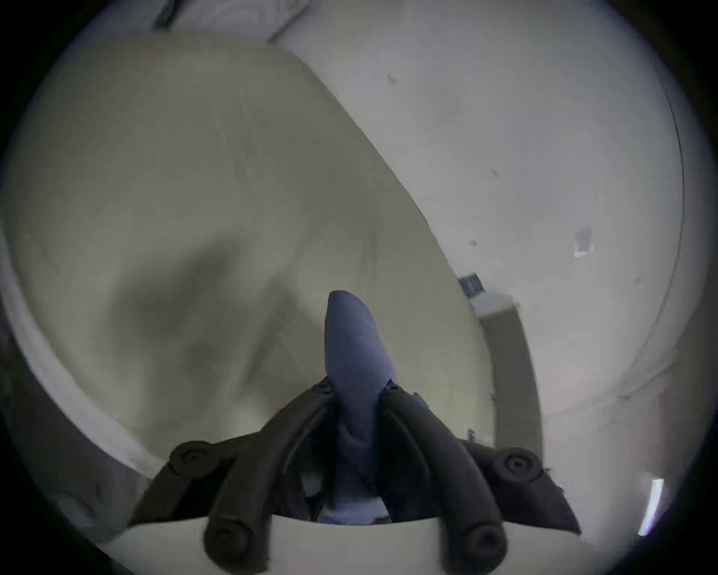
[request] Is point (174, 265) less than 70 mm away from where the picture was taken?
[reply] No.
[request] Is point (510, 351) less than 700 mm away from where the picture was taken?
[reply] No.
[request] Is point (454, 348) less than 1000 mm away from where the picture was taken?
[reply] Yes.
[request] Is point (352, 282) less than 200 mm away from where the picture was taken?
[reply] No.
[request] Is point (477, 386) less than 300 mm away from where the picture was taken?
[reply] No.
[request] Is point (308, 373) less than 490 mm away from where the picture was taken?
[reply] Yes.
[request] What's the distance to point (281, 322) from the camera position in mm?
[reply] 218 mm.
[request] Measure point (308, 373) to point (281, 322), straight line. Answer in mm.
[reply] 65 mm.
